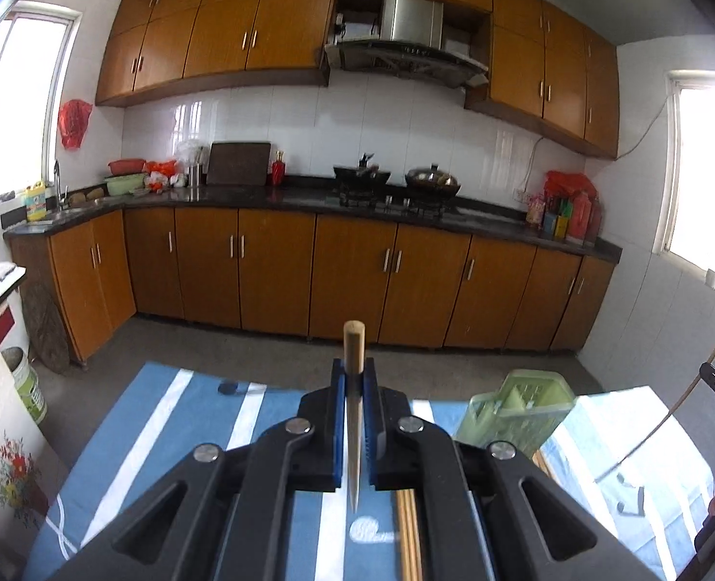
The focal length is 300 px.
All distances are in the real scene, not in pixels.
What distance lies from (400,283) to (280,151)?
1.09 m

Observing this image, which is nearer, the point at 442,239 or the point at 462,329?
the point at 442,239

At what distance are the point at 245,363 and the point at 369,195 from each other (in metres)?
1.05

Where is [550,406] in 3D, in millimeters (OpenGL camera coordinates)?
(213, -126, -259)

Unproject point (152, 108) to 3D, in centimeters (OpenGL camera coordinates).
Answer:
(-146.8, 132.6, -145.6)

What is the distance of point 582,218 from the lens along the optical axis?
1.44 metres

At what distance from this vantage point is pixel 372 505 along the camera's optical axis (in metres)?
0.27

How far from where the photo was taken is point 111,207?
1.11m

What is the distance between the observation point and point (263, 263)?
4.491 feet

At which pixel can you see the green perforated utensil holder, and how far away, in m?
[519, 414], 0.253 m

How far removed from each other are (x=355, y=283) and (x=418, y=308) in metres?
0.35

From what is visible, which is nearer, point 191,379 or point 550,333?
point 191,379

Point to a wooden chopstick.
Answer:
[353,367]

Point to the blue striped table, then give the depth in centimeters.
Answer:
(152, 443), 28.0 centimeters

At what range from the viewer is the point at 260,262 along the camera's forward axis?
136.6 cm

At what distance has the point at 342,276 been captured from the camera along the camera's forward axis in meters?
1.41

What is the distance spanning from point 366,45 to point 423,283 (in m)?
1.22

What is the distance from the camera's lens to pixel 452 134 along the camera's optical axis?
5.322ft

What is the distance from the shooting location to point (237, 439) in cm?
33.0

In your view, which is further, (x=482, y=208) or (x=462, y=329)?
(x=482, y=208)
